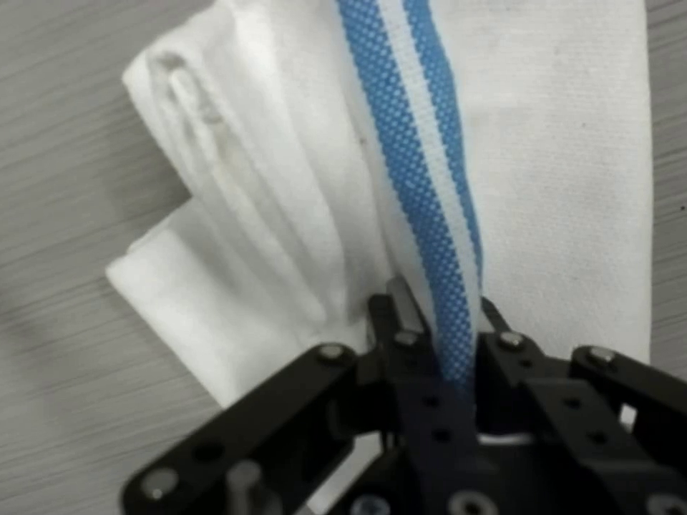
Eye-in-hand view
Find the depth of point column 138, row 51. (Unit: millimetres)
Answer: about 157 millimetres
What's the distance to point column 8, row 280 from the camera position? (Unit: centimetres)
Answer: about 18 centimetres
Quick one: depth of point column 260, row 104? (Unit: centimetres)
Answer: about 15 centimetres
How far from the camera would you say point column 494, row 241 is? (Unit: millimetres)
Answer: about 174 millimetres
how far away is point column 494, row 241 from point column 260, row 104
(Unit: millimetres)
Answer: about 86 millimetres
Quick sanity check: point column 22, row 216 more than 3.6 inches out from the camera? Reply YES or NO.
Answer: YES
